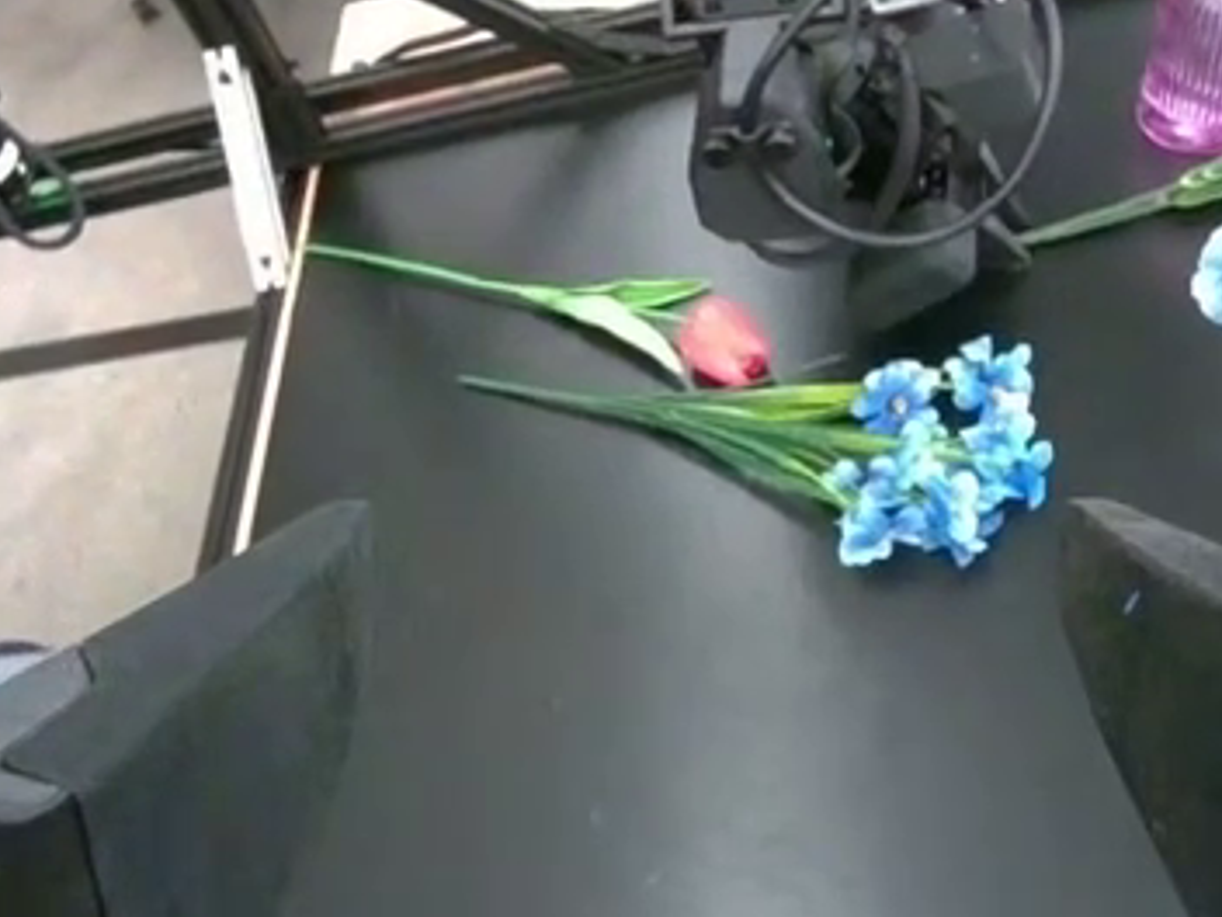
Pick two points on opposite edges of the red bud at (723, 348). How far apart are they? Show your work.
Physical span ≈ 4.5 cm
Edge pixels: (723, 296), (723, 383)
Span in the image = 383 − 296 = 87 px
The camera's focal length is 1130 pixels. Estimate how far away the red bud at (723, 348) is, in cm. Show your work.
Distance from the camera = focal length × physical span / span in the image = 1130 × 4.5 / 87 = 58.4 cm
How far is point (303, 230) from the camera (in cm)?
74.6
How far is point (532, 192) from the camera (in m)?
0.716
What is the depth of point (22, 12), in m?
2.690
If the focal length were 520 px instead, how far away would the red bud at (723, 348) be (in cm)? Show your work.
Distance from the camera = focal length × physical span / span in the image = 520 × 4.5 / 87 = 26.9 cm
